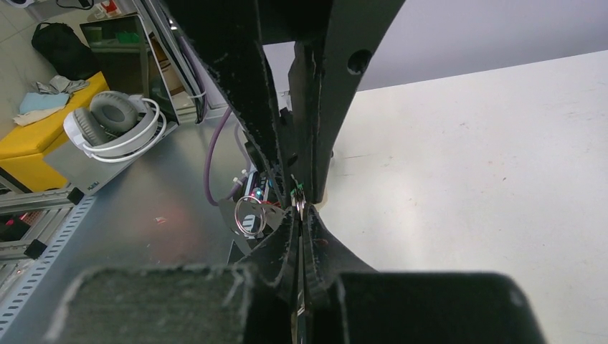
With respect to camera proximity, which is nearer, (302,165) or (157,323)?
(157,323)

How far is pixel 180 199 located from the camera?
567mm

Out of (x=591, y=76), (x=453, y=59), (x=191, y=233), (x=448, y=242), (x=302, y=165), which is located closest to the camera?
(x=302, y=165)

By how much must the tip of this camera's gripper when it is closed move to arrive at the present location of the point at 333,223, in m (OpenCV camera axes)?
(0.044, 0.054, 0.299)

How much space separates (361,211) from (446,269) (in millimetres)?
135

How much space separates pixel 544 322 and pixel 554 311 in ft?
0.055

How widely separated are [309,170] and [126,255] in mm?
491

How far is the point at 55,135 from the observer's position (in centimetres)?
190.0

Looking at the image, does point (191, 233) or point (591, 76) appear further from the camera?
point (591, 76)

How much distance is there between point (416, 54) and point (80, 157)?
2.608ft

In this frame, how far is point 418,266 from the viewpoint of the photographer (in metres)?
0.376

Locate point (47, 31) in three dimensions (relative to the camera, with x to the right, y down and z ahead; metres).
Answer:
(-1.871, -1.040, 2.235)

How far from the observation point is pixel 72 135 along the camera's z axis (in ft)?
2.163

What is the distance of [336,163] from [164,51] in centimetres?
45.0

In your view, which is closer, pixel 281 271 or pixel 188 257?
pixel 281 271

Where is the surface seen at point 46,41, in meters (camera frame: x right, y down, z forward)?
(-1.871, -0.967, 2.222)

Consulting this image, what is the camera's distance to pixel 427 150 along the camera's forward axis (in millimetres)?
505

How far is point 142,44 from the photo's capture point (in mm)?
673

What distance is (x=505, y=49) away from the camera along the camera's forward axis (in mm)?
636

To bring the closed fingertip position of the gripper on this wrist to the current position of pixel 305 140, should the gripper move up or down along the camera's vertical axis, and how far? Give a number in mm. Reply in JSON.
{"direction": "up", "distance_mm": 31}

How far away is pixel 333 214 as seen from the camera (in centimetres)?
46.1

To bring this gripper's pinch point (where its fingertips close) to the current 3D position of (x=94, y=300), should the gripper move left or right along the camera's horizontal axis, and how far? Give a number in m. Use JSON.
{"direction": "left", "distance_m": 0.020}

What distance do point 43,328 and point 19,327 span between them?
4.5 centimetres

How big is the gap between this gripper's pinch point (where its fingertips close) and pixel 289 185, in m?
0.019

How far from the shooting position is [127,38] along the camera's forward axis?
2.268ft

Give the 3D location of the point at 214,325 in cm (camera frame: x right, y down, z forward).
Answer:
(-0.9, 1.4, 2.9)

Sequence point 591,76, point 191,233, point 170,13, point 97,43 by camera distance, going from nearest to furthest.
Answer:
1. point 170,13
2. point 191,233
3. point 591,76
4. point 97,43
